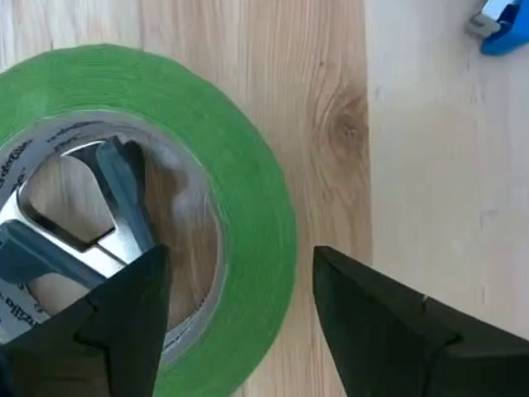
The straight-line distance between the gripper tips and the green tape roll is 6.7 cm.
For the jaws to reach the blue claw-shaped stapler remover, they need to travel 8.0 cm right, 6.5 cm up and 2.9 cm forward.
